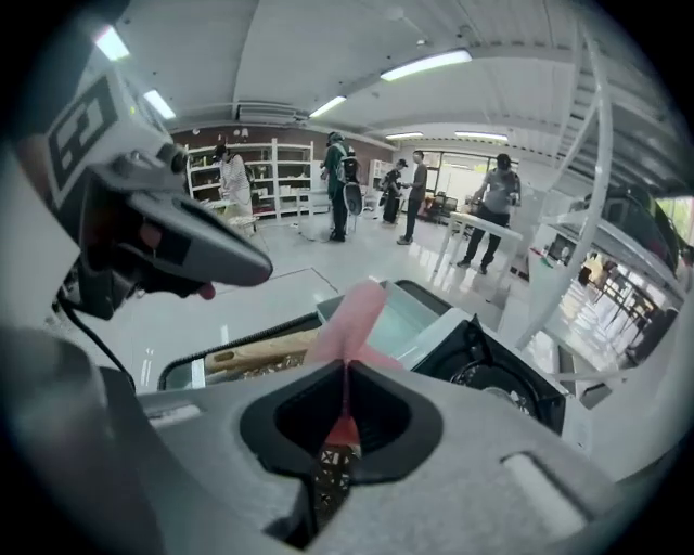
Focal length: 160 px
Between the spot at x=253, y=279 and the spot at x=476, y=375, which is nearer the lens?

The spot at x=253, y=279.

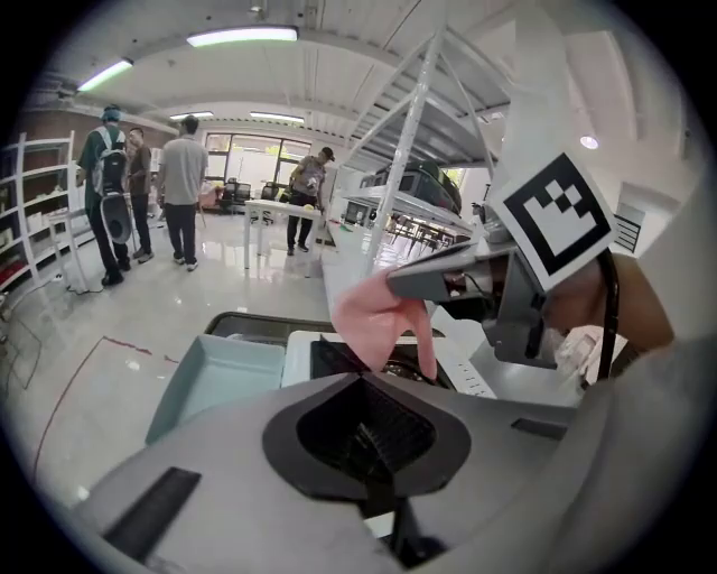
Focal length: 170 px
Between the spot at x=300, y=264 and the spot at x=210, y=268, which is nearer the lens?

The spot at x=210, y=268.

